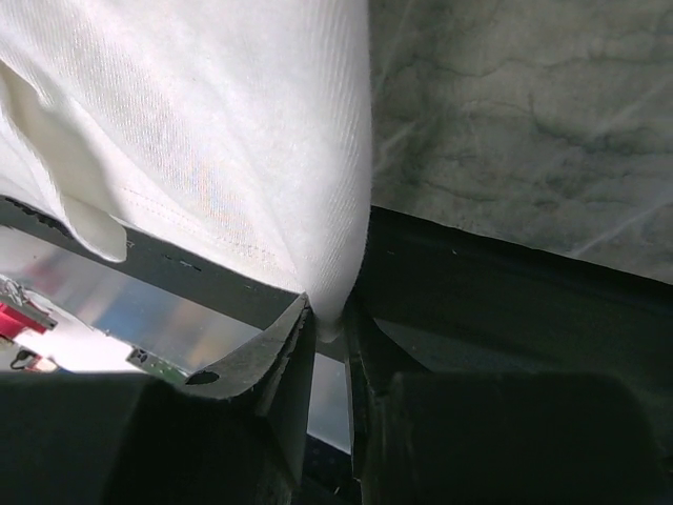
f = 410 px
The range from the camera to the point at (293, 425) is 9.2 centimeters.
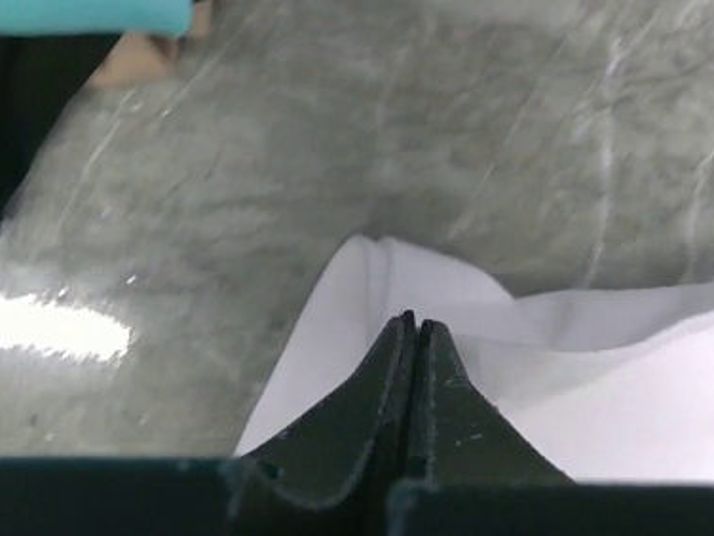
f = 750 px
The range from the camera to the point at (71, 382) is 20.4 centimeters.
